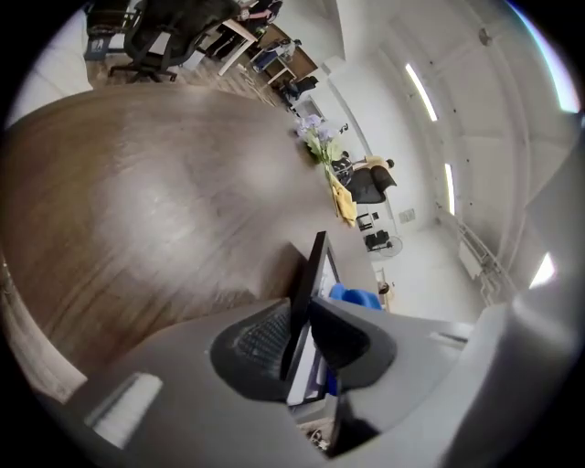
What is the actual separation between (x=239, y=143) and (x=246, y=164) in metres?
0.03

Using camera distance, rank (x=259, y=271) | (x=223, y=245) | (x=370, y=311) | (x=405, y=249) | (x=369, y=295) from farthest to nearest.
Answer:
(x=405, y=249) → (x=369, y=295) → (x=259, y=271) → (x=223, y=245) → (x=370, y=311)

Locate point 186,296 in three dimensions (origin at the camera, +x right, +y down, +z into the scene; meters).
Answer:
(-0.068, 0.041, 0.069)

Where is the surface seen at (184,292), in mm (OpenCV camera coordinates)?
(-70, 38, 68)

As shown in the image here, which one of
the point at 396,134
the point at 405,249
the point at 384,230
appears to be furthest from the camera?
the point at 384,230

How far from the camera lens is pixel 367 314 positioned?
7.1 centimetres

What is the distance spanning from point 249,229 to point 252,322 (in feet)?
0.27

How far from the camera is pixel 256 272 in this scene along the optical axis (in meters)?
0.12

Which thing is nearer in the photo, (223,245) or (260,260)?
(223,245)

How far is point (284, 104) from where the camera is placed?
2.82 meters

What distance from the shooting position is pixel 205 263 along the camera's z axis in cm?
8.6

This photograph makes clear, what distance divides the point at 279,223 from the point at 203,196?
0.09 metres

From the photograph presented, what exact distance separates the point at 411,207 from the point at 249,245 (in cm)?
533.3

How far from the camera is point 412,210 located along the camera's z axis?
3.75 m

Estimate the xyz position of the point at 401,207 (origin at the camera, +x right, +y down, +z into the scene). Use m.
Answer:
(3.485, -0.826, 3.826)

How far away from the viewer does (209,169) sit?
10.7 centimetres

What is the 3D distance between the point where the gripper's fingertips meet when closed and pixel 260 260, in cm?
5.2

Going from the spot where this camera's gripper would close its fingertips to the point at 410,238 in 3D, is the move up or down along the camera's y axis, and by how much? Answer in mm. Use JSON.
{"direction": "down", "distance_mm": 151}

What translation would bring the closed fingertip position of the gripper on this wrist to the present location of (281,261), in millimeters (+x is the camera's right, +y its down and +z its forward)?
(-24, -20, 41)

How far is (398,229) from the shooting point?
425.6 centimetres

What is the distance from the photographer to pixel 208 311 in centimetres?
7.6

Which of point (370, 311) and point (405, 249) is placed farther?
point (405, 249)

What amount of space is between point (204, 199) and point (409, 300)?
13.393 ft

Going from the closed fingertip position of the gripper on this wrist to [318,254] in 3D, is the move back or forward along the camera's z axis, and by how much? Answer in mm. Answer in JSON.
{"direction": "forward", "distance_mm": 41}

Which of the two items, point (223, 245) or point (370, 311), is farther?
point (223, 245)

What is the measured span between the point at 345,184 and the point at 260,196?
1.04 metres

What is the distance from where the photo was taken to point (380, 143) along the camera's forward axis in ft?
10.25
